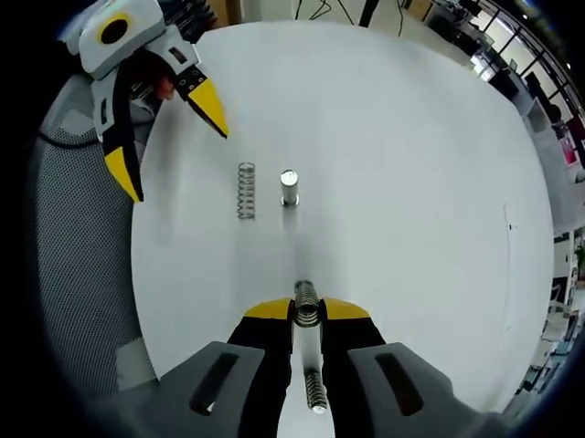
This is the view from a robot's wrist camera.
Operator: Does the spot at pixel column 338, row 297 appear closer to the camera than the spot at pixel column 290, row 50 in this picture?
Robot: Yes.
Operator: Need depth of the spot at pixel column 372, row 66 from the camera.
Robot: 23.4 centimetres.
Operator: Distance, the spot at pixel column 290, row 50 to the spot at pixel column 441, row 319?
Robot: 44.4 centimetres.
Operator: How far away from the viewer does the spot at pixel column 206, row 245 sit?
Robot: 16.8 centimetres.
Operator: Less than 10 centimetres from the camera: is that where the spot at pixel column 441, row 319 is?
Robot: No.
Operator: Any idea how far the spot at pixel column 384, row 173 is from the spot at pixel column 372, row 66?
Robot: 21.3 centimetres.
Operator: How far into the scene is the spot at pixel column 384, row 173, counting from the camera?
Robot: 19.1 centimetres.
